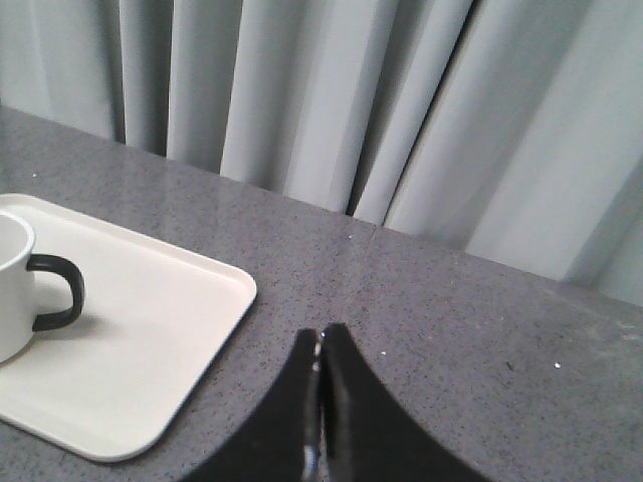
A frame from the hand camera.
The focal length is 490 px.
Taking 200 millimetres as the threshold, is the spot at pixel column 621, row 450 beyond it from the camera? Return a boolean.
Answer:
True
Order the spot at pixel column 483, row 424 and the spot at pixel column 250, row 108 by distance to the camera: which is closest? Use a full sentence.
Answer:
For the spot at pixel column 483, row 424 versus the spot at pixel column 250, row 108, closer to the camera is the spot at pixel column 483, row 424.
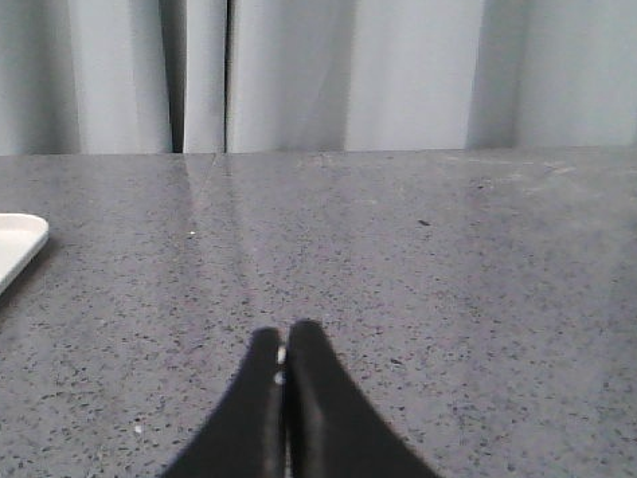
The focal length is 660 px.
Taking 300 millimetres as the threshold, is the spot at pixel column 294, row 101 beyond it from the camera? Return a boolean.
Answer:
True
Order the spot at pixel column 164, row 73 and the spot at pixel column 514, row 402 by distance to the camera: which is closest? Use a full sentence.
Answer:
For the spot at pixel column 164, row 73 versus the spot at pixel column 514, row 402, closer to the camera is the spot at pixel column 514, row 402.
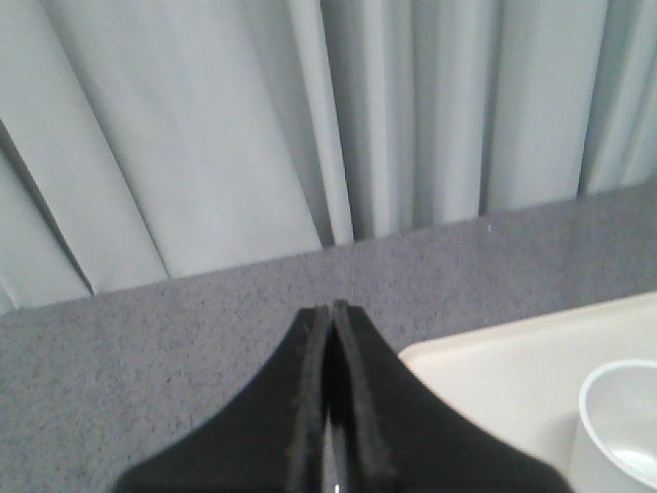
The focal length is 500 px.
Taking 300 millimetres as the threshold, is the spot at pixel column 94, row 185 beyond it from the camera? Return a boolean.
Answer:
True
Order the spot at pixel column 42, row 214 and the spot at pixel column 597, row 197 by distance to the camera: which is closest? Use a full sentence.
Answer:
For the spot at pixel column 42, row 214 versus the spot at pixel column 597, row 197, closer to the camera is the spot at pixel column 42, row 214.
